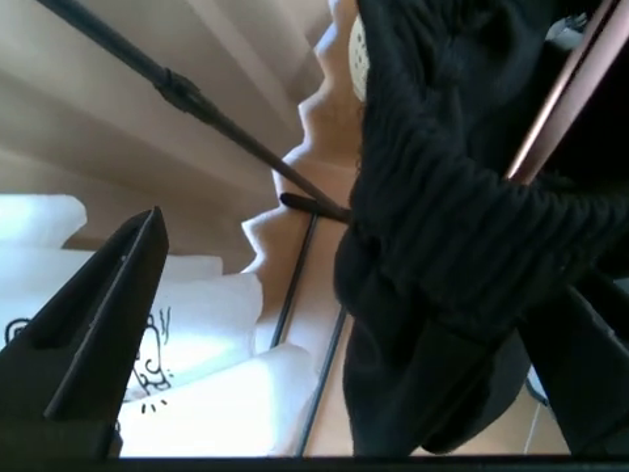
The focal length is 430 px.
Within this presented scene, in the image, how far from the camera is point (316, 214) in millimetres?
1247

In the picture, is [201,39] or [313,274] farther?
[313,274]

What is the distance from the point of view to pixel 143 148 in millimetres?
693

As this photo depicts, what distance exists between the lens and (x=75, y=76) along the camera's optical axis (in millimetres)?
541

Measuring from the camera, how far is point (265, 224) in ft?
4.148

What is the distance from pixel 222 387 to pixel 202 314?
153 mm

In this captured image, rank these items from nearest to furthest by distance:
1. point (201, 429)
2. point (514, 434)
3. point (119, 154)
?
point (201, 429) → point (119, 154) → point (514, 434)

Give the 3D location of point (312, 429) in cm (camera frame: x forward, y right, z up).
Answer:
(119.3, -0.7, -54.9)

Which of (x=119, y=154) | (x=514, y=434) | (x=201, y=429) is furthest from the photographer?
(x=514, y=434)

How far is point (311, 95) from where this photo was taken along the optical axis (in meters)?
1.117

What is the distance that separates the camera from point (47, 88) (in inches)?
20.05

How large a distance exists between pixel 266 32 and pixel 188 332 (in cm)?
61.5

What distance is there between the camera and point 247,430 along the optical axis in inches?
23.37

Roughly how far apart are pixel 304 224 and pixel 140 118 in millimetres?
679

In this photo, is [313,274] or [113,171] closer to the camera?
[113,171]

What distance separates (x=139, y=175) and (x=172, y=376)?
0.353m

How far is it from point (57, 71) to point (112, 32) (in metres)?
0.214

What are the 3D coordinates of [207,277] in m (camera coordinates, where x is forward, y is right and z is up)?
(0.793, -0.203, -0.078)

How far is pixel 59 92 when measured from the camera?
1.720ft

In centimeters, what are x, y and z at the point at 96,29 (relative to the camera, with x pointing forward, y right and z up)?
(34.7, -18.5, 17.5)

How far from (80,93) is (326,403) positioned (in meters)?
0.990

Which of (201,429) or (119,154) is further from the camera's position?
(119,154)

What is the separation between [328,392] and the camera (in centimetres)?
119.9
